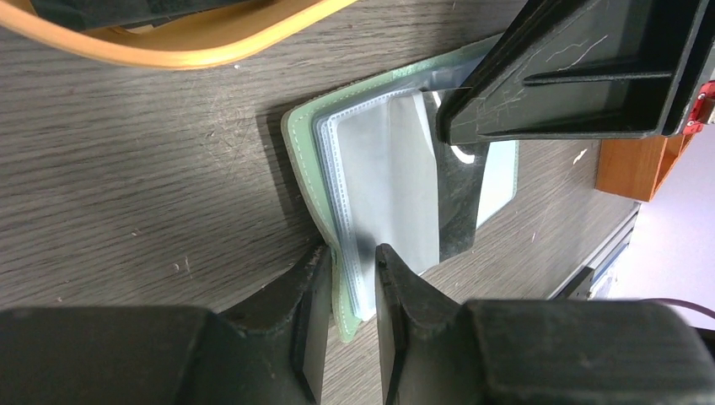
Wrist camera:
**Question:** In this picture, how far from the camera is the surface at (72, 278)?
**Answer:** It's 9.5 cm away.

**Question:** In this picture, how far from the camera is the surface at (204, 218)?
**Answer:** It's 11.4 cm away.

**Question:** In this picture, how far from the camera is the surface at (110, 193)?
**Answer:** It's 9.5 cm away.

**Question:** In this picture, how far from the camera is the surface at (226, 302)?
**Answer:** It's 12.8 cm away.

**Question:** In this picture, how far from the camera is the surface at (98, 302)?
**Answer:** It's 10.1 cm away.

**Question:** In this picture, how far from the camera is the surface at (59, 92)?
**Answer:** It's 8.3 cm away.

